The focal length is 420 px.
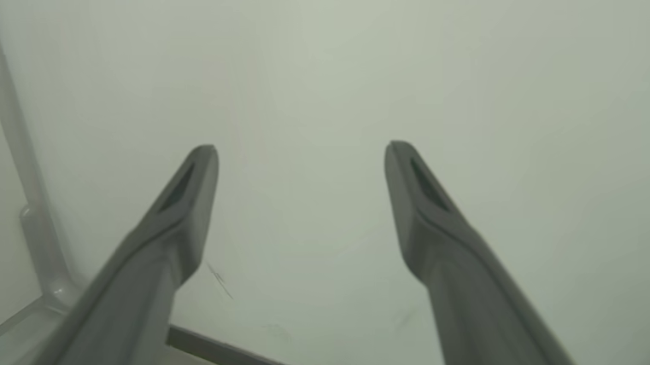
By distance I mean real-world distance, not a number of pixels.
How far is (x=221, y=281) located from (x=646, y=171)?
0.489 m

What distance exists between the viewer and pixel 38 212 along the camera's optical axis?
65.9cm

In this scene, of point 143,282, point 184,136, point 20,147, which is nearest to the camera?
point 143,282

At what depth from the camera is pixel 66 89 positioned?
1.806ft

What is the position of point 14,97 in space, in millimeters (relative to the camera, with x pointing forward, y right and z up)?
(597, -482, 130)

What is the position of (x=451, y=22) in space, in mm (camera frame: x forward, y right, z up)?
(342, 102, 129)

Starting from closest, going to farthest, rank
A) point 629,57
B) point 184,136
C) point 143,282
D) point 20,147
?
point 143,282 → point 629,57 → point 184,136 → point 20,147

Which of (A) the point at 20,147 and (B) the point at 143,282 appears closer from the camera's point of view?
(B) the point at 143,282

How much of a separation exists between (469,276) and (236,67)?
0.402 metres

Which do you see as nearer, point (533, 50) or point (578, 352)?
point (533, 50)

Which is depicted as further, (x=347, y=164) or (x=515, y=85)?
(x=347, y=164)

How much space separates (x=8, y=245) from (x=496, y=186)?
702 millimetres

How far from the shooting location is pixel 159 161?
541mm

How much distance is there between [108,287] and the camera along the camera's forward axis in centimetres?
7.0

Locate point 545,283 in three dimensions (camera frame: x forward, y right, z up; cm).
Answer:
(41.9, 20.0, -9.1)

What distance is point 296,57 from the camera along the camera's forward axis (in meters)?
0.405

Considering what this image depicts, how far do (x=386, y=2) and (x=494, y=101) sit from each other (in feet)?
0.397

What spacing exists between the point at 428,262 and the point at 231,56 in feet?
1.290

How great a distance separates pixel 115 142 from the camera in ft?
1.834

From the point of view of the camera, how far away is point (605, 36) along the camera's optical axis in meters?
0.310

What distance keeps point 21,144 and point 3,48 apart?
15.2cm

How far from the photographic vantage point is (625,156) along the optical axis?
34.3 cm

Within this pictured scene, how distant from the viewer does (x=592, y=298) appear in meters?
0.408
